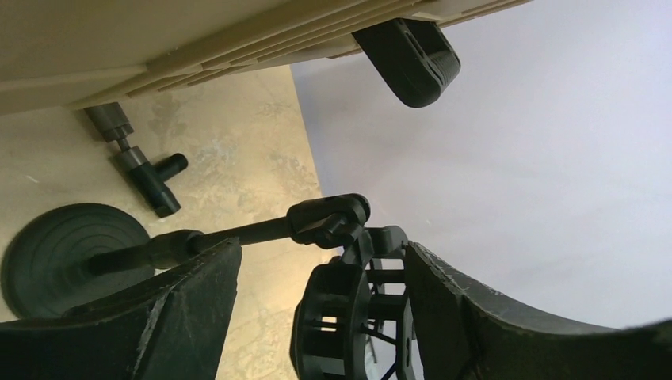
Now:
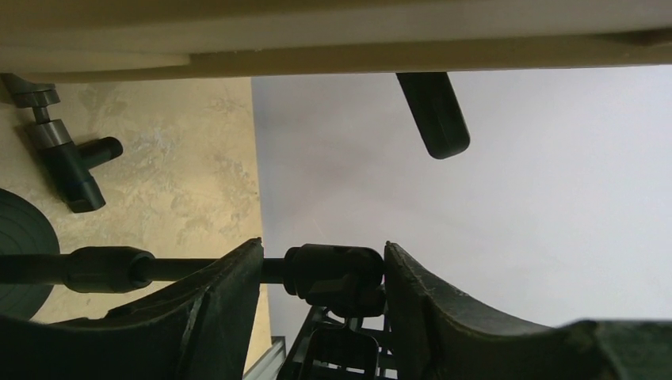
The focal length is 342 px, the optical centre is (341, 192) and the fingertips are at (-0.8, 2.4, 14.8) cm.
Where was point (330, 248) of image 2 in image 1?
[321, 200]
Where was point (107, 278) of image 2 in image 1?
[173, 254]
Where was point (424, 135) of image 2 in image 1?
[393, 88]
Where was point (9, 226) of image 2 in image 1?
[115, 231]
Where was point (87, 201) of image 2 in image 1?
[167, 207]
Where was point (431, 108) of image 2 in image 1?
[391, 61]
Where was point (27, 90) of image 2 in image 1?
[110, 127]
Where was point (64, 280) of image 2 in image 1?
[148, 261]
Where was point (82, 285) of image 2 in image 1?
[159, 262]
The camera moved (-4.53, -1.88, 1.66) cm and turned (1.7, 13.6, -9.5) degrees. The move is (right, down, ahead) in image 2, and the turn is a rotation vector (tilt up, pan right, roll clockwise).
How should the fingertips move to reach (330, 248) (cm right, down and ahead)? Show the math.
Same point in image 1: (321, 200)
Lens distortion: small
With the camera's turn undone = (321, 200) rotated by (-1.7, -13.6, 9.5) degrees = (235, 200)
Shift in x = 235 - 330 = -95 px
Pixels from centre = 235 - 341 = -106 px
Depth = (focal length * move right - pixels from centre * move ahead) / shift = (342 * (-4.53) - (-106) * 1.66) / (-95) = (-1549.26 - (-175.96)) / (-95) = -1373.3 / (-95) = 14.5 cm
Right of the camera = (x - centre x) * depth / focal length = (330 - 341) * 14.5 / 342 = -0.5 cm
Down from the camera = (y - centre y) * depth / focal length = (248 - 192) * 14.5 / 342 = 2.4 cm
Offset = (right, down, depth) - fingertips = (-0.5, 2.4, 14.5) - (-0.8, 2.4, 14.8) = (0.3, 0.0, -0.3) cm
Would closing now pinch that exact spot? yes
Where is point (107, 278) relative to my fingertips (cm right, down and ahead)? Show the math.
Same point in image 1: (173, 254)
Lens distortion: small
With the camera's turn undone = (173, 254) rotated by (-1.7, -13.6, 9.5) degrees = (44, 235)
Shift in x = 44 - 107 = -63 px
Pixels from centre = 44 - 341 = -297 px
Depth = (focal length * move right - pixels from centre * move ahead) / shift = (342 * (-4.53) - (-297) * 1.66) / (-63) = (-1549.26 - (-493.02)) / (-63) = -1056.24 / (-63) = 16.8 cm
Right of the camera ≈ -11.7 cm
Down from the camera ≈ 4.3 cm
Offset = (right, down, depth) - fingertips = (-11.7, 4.3, 16.8) - (-0.8, 2.4, 14.8) = (-10.9, 1.9, 2.0) cm
Would closing now pinch that exact spot? no
